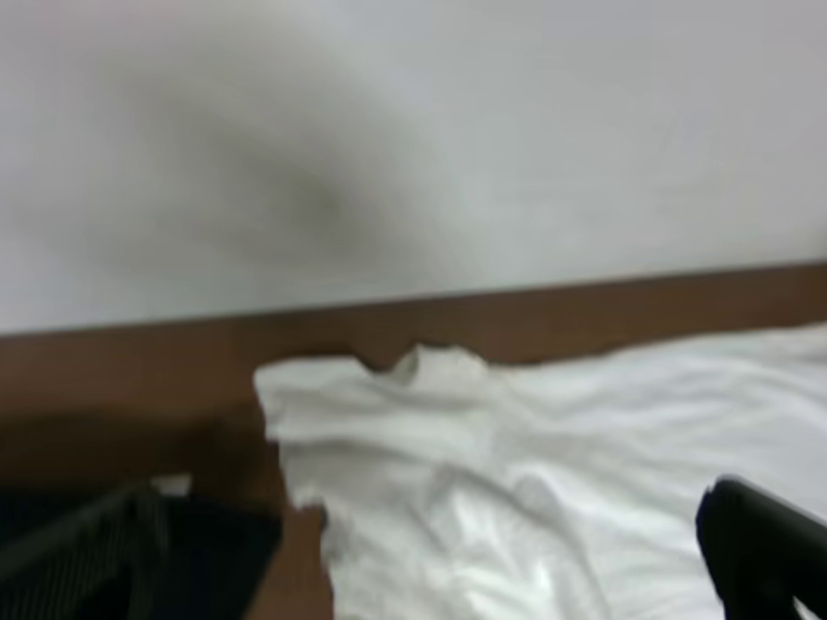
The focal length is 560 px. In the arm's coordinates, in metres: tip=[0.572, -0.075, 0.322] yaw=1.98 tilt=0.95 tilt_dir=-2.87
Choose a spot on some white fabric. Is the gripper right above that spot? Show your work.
White fabric: at (509, 481)
Spot straight below the gripper: (338, 574)
Offset right in the picture ~ 0.126 m
Offset up in the picture ~ 0.070 m
Picture right, in the arm's axes = (cos(yaw), sin(yaw)) = (cos(1.98), sin(1.98)) = (-0.398, 0.917)
Picture up, in the arm's axes = (-sin(yaw), cos(yaw)) = (-0.917, -0.398)
Move = offset right * picture right + offset up * picture up = 0.126 * (-0.398, 0.917) + 0.070 * (-0.917, -0.398) = (-0.114, 0.088) m
New position = tip + move = (0.572, -0.075) + (-0.114, 0.088) = (0.458, 0.013) m
Length of the move = sqrt((-0.114)**2 + 0.088**2) = 0.144 m
Lined up (within 0.02 m)? 0.144 >= 0.02, so no
